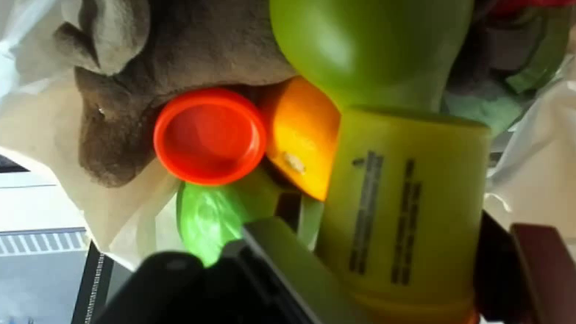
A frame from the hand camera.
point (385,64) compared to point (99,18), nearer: Point (385,64).
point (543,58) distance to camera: 8.3 inches.
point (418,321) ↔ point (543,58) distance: 5.3 inches.
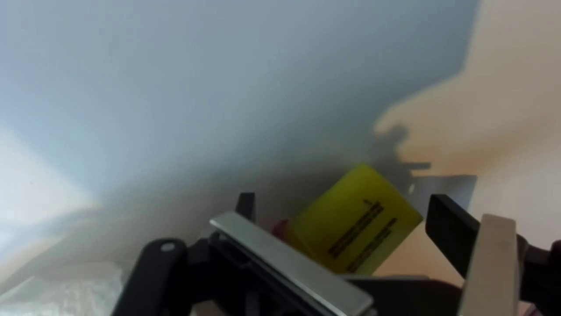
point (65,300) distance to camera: 5.8 inches.
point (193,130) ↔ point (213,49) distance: 1.5 inches.
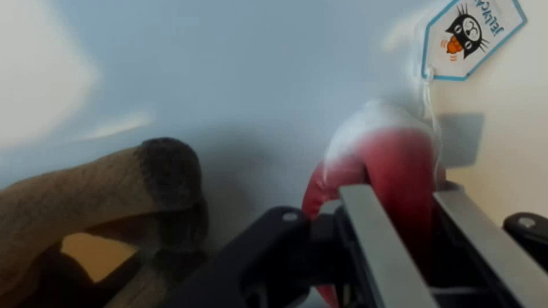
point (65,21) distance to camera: 6.3 inches.
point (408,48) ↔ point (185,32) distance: 3.6 inches.
